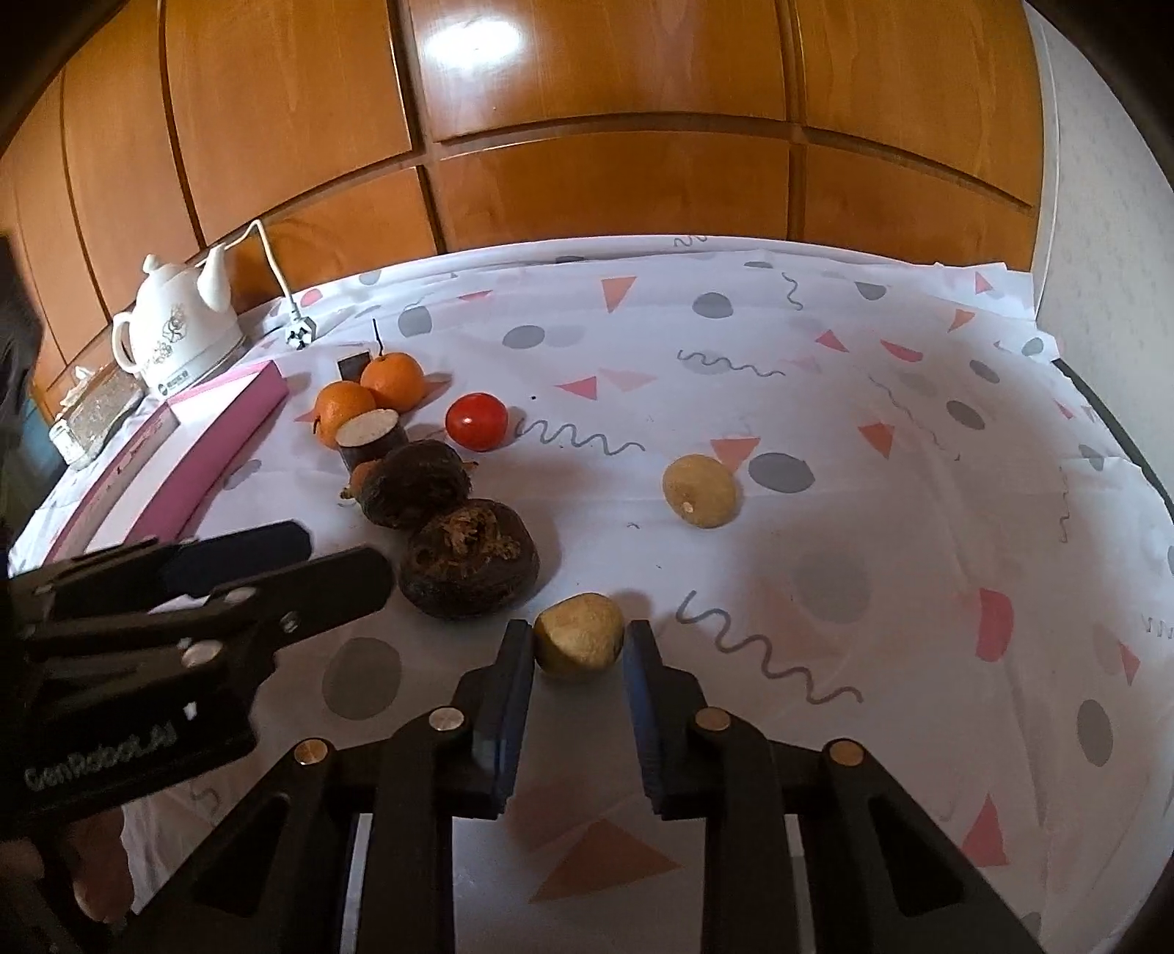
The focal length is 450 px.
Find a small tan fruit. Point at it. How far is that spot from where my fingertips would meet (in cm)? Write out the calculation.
Where the fingertips would meet: at (580, 636), depth ≈ 12.9 cm
Small tan fruit: at (580, 630), depth ≈ 11.8 cm
Ahead = object depth - fingertip depth = 11.8 - 12.9 = -1.1 cm
Right of the fingertips ≈ 0.0 cm
Down from the fingertips ≈ -0.5 cm
Straight-line distance = √(ahead² + right² + down²) = √((-1.1)² + 0.0² + (-0.5)²) = 1.2 cm
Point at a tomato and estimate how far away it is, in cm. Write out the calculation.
Location: (478, 419)
Edges: (445, 421), (508, 421)
Size in the image = 508 - 445 = 63 px
Physical size ≈ 3.1 cm
Depth = focal length · physical size / size in the image = 450 · 3.1 / 63 = 22.1 cm
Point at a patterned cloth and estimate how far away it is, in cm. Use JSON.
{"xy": [939, 574], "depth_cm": 13.4}
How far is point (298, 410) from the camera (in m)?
0.270
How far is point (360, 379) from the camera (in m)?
0.256
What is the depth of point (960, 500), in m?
0.157
